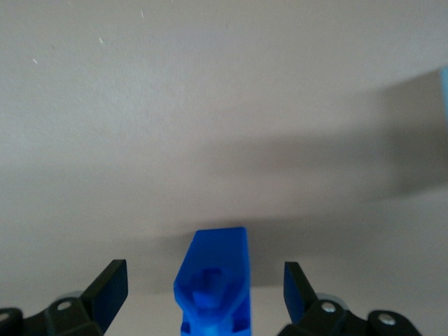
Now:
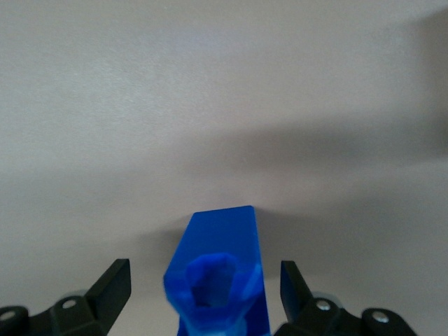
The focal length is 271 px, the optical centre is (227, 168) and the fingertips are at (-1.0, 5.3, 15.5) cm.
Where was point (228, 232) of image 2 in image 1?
[225, 247]
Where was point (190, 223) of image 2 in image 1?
[194, 240]
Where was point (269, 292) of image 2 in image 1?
[257, 297]
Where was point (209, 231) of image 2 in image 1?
[210, 246]
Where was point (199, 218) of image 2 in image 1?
[201, 236]
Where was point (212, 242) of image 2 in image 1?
[212, 256]
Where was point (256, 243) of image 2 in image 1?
[245, 259]
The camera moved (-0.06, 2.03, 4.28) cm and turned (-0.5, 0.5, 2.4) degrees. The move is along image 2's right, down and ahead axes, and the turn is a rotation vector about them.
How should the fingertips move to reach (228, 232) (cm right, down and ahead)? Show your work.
Same point in image 1: (225, 247)
Lens distortion: small, but the parallax is too slight for a reliable depth
Estimated depth ≈ 15.5 cm
Right of the camera = (x − centre x) × depth / focal length = (228 − 227) × 15.5 / 271 = 0.1 cm
Down from the camera = (y − centre y) × depth / focal length = (232 − 168) × 15.5 / 271 = 3.7 cm
Offset = (right, down, depth) − fingertips = (0.1, 3.7, 15.5) − (-1.0, 5.3, 15.5) = (1.1, -1.6, 0.0) cm
Between the fingers? maybe
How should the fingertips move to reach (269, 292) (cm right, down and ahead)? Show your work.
Same point in image 1: (257, 297)
Lens distortion: small
Corrected for the turn = (257, 297) rotated by (0.5, -0.5, -2.4) degrees = (260, 293)
Disparity in x = 260 − 269 = -9 px, too small to triangulate
Estimated depth ≈ 20.7 cm
Right of the camera ≈ 3.3 cm
Down from the camera ≈ 9.6 cm
Offset = (right, down, depth) − fingertips = (3.3, 9.6, 20.7) − (-1.0, 5.3, 15.5) = (4.3, 4.3, 5.2) cm
Between the fingers? no
